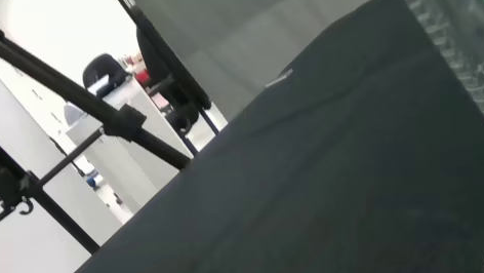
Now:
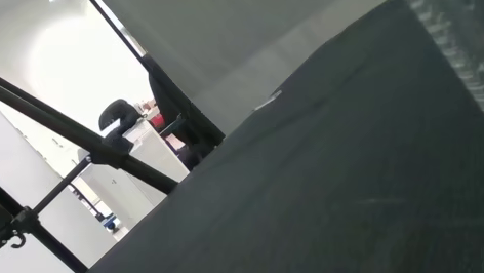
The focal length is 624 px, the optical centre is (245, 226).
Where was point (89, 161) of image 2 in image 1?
[102, 132]
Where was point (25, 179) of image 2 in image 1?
[16, 135]
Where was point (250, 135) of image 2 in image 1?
[266, 116]
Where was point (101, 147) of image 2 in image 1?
[115, 120]
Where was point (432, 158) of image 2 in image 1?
[480, 173]
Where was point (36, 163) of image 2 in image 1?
[23, 119]
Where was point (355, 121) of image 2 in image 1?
[386, 119]
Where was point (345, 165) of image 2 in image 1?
[383, 167]
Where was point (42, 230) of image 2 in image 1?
[44, 195]
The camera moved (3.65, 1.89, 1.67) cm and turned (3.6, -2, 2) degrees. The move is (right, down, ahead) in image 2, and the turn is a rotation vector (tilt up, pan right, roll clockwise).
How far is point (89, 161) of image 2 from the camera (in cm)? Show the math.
Match in image 1: (102, 132)
Lens distortion: small
Without the rotation = (102, 132) rotated by (-3.6, 2, -2) degrees = (123, 177)
Parallax in x = 123 - 89 = 34 px
Pixels from centre = 123 - 245 = -122 px
Depth = (focal length * move right - pixels from centre * move ahead) / parallax = (624 * 3.65 - (-122) * 1.67) / 34 = (2277.6 - (-203.74)) / 34 = 2481.34 / 34 = 73.0 cm
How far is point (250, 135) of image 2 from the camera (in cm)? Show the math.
Match in image 1: (266, 116)
Lens distortion: small
Without the rotation = (266, 116) rotated by (-3.6, 2, -2) degrees = (284, 155)
Parallax in x = 284 - 250 = 34 px
Pixels from centre = 284 - 245 = 39 px
Depth = (focal length * move right - pixels from centre * move ahead) / parallax = (624 * 3.65 - 39 * 1.67) / 34 = (2277.6 - 65.13) / 34 = 2212.47 / 34 = 65.1 cm
